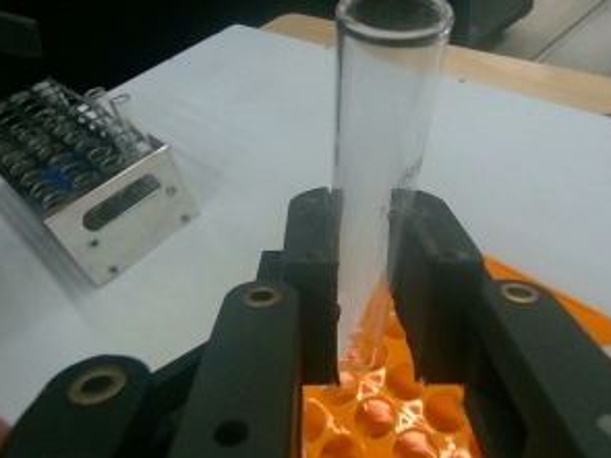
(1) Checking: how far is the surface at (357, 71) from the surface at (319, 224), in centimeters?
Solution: roughly 3.3 cm
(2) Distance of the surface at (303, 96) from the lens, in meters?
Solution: roughly 0.510 m
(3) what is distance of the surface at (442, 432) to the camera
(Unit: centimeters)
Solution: roughly 18.9 cm
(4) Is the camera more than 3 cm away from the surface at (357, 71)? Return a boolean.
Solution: true
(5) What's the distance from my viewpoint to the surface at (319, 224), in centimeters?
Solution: roughly 9.0 cm
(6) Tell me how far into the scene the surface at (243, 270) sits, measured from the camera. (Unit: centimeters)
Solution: roughly 34.5 cm
